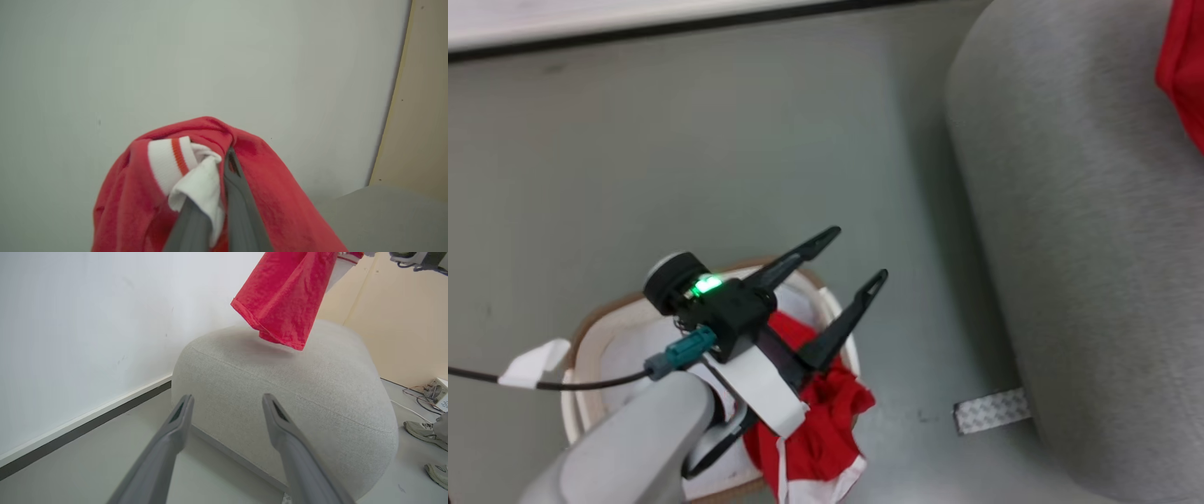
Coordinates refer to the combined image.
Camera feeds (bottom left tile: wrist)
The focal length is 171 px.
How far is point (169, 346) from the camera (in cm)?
70.2
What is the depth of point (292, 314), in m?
0.360
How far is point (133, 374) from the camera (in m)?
0.612
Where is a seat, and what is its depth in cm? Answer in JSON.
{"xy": [280, 392], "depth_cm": 36.2}
